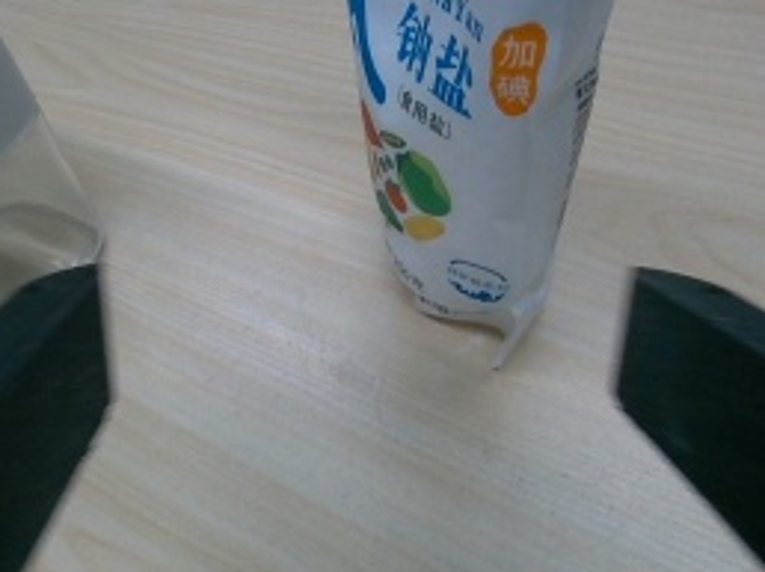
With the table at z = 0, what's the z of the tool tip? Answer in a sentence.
I'd estimate 0.095 m.
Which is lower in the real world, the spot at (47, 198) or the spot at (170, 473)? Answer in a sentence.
The spot at (170, 473) is lower.
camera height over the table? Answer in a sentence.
The camera is at 0.185 m.
